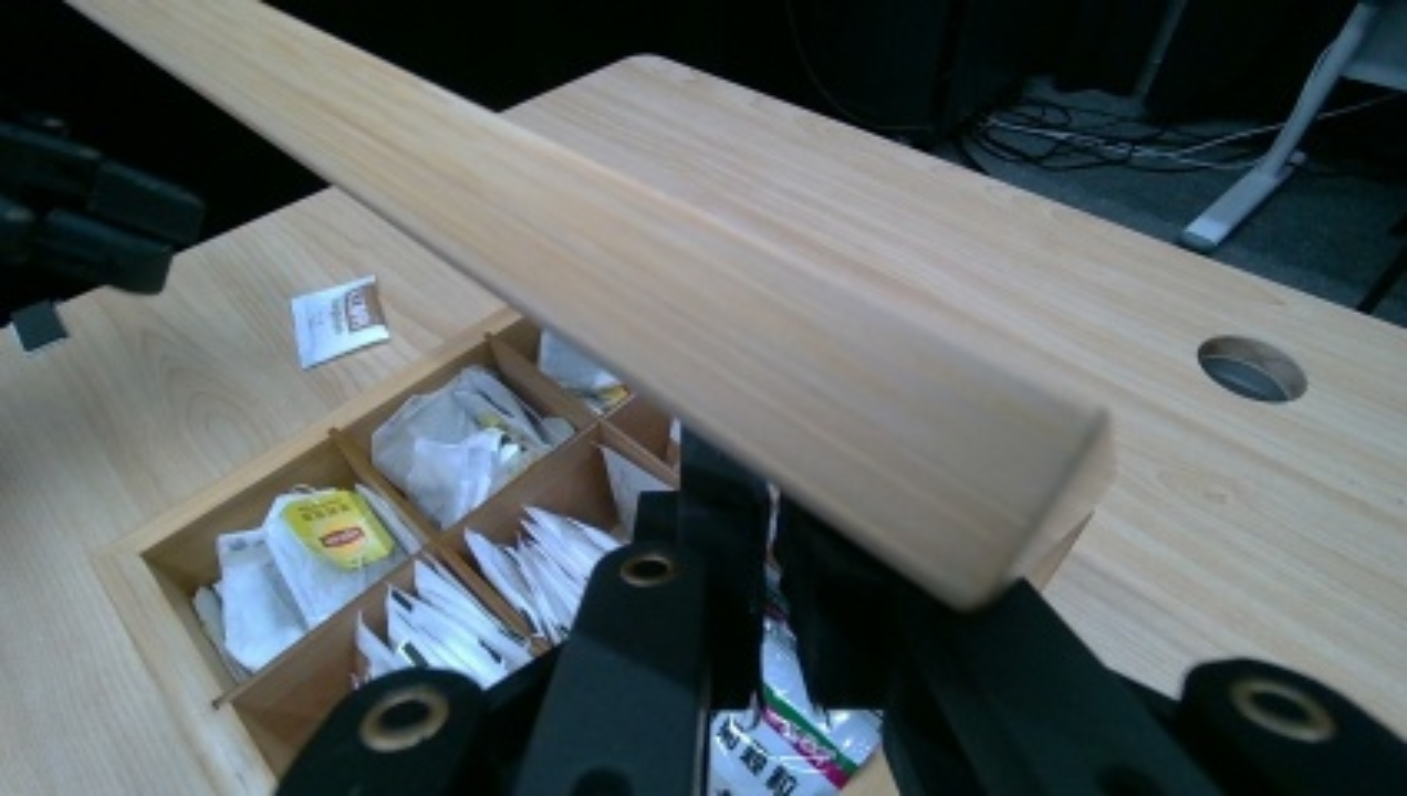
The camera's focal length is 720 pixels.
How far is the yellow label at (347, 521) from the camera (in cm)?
23.7
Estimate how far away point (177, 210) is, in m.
0.337
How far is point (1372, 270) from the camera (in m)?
1.467
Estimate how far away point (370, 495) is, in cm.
25.7
